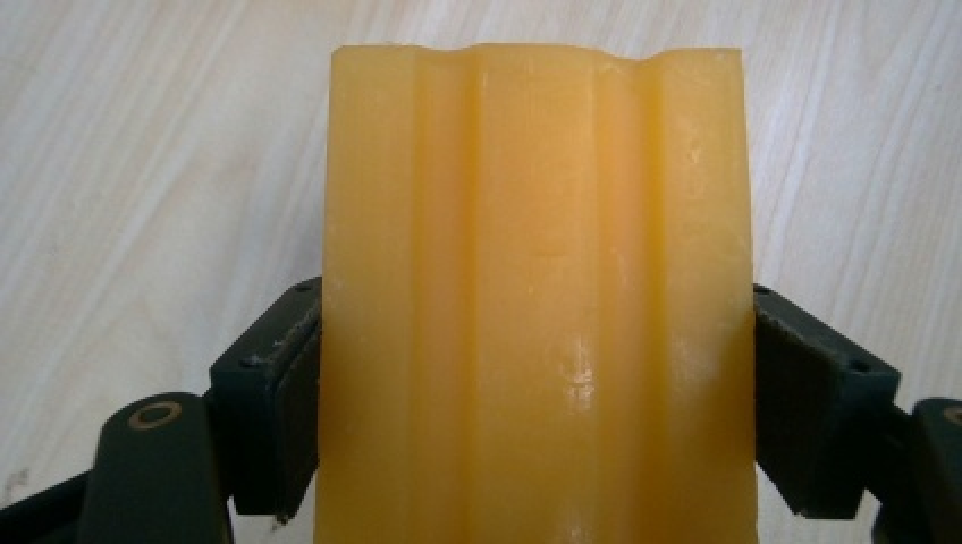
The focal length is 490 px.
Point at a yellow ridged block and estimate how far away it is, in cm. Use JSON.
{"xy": [538, 366], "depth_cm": 7.4}
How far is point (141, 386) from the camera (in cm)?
14.4
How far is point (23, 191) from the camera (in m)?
0.153
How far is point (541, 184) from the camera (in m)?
0.075
